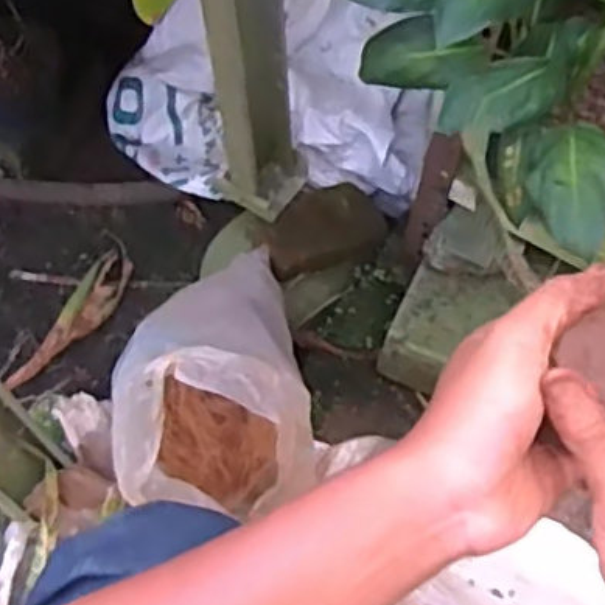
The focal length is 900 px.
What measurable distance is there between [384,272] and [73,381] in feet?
1.290

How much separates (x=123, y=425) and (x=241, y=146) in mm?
348

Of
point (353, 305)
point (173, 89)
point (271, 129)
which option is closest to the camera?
point (271, 129)

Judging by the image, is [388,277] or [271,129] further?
[388,277]

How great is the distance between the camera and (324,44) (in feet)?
3.853

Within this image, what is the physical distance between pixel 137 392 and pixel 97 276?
1.375ft

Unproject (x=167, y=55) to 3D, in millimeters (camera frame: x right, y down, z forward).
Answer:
(-190, -346, 1263)

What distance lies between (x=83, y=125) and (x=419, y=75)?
68.1cm

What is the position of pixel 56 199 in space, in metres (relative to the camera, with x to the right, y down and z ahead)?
(-0.333, -0.139, 1.209)

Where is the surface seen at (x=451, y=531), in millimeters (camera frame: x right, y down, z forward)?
(63, 97, 378)

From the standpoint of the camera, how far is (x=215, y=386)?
2.296ft

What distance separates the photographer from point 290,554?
375 mm

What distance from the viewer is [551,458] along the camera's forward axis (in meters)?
0.415

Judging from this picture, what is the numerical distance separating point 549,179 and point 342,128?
50.0 centimetres

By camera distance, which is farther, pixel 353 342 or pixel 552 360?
pixel 353 342

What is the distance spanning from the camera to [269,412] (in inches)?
28.05

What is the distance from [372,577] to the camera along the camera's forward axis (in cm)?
37.7

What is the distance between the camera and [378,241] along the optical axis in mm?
1071

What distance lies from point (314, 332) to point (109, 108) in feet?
1.535

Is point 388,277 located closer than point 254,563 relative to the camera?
No

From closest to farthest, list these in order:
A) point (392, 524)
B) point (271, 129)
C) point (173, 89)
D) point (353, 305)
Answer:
1. point (392, 524)
2. point (271, 129)
3. point (353, 305)
4. point (173, 89)

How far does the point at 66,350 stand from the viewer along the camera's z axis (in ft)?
3.463

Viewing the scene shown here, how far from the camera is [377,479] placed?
375 millimetres
